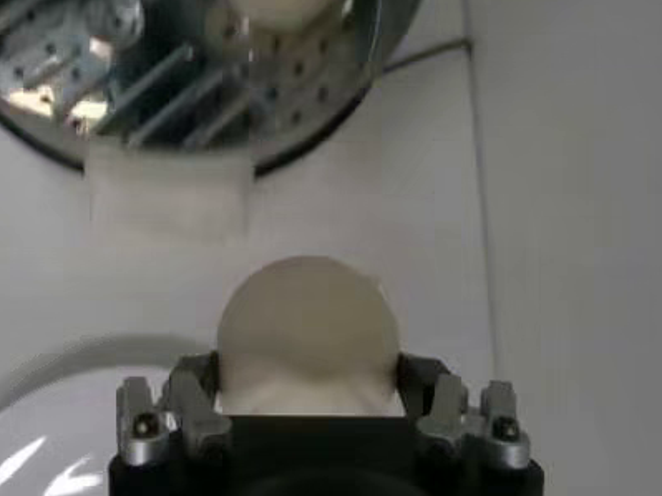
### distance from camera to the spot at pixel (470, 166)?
around 560 millimetres

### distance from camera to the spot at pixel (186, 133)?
around 344 millimetres

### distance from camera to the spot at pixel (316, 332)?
around 221 millimetres

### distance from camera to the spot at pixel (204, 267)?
around 474 millimetres

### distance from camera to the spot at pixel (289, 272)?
around 230 millimetres

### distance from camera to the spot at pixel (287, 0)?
around 327 millimetres

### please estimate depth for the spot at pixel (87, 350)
around 437 millimetres

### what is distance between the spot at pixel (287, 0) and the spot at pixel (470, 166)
around 294 millimetres

